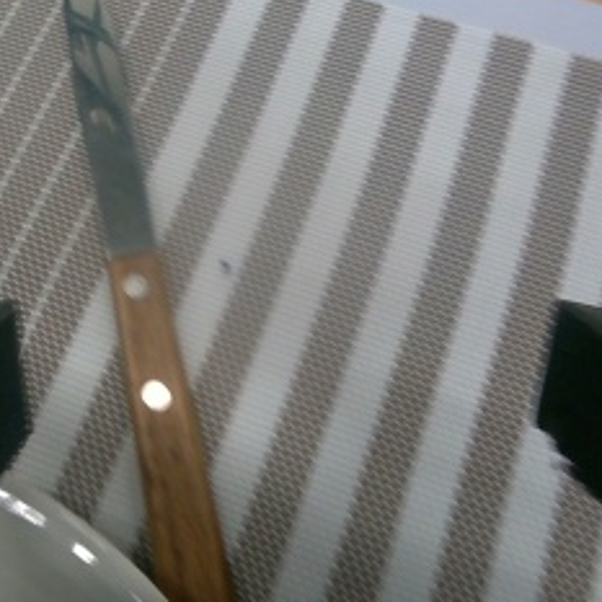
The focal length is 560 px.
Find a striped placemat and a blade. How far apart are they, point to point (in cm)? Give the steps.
Striped placemat: at (422, 174), depth: about 16.0 cm
Blade: at (94, 52), depth: about 17.2 cm
Gap across the image: about 10.5 cm
Depth gap = 17.2 - 16.0 = 1.2 cm
Distance = sqrt(gap across the image^2 + depth gap^2) = sqrt(10.5^2 + 1.2^2) = 10.6 cm
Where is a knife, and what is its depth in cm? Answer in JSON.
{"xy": [182, 518], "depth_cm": 12.9}
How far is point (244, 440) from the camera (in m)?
0.140
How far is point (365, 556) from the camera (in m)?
0.133
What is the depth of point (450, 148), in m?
0.162
